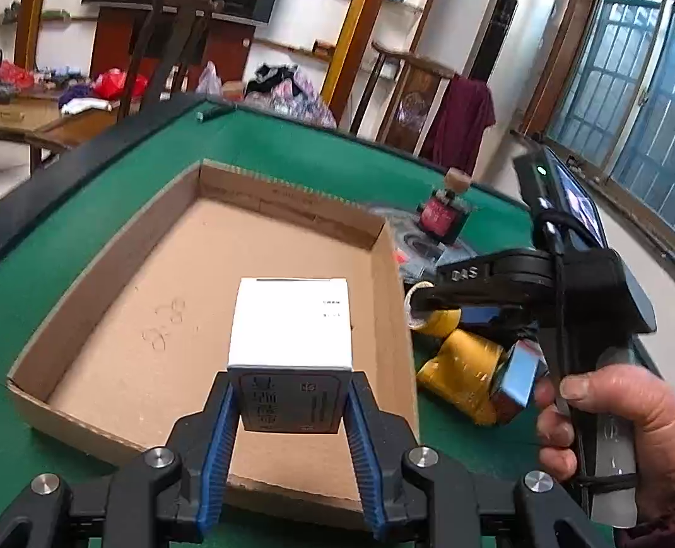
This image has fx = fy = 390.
How far is the white box near 293,325 from me, looking through this camera?
11.5 cm.
Is the spot at 286,221 nearer to the camera than the spot at 567,122, or the other way round?
The spot at 286,221.
How far from the camera would you say the spot at 271,524 is?
16.2 cm.
Please identify which of the spot at 270,182 and the spot at 599,109 is nearest the camera.
The spot at 270,182.
How much is the distance from the spot at 286,221 to the white box near 293,325?
30.1 cm.
depth from camera for the spot at 264,453
18.9 cm.
Give me the range from the camera to the spot at 140,76.
199.7 cm.
What is the true 3D distance from the spot at 567,122 to the spot at 264,453?
246.5 cm.
